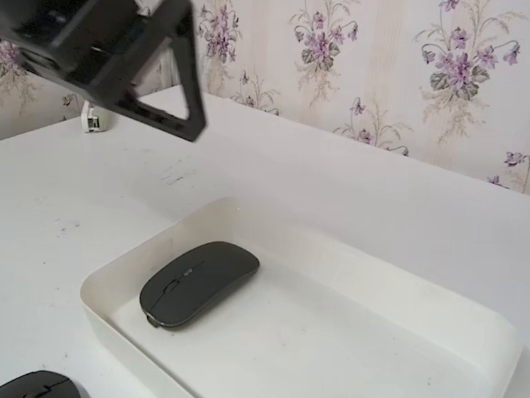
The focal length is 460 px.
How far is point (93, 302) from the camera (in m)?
0.375
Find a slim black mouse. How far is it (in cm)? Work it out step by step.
Pixel: (195, 281)
Endpoints: (145, 315), (244, 249)
Size in the image = √((244 − 145)² + (315 − 249)²) = 119 px
True size ≈ 10.5 cm
Distance = focal length × true size / size in the image = 460 × 10.5 / 119 = 40.6 cm
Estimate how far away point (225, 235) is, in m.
0.478
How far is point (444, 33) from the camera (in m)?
0.603
